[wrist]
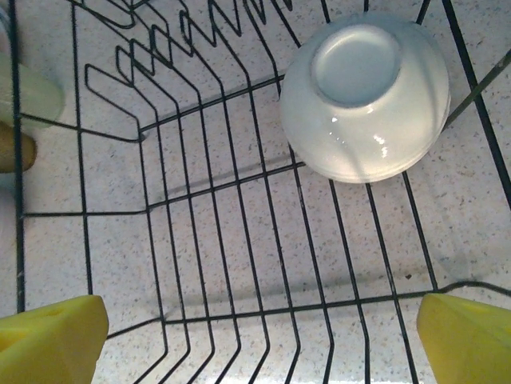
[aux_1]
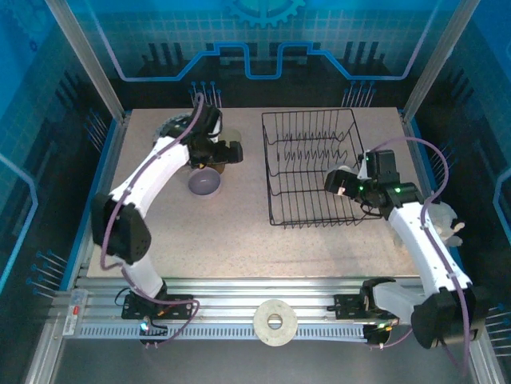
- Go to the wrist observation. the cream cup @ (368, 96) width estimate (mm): 102
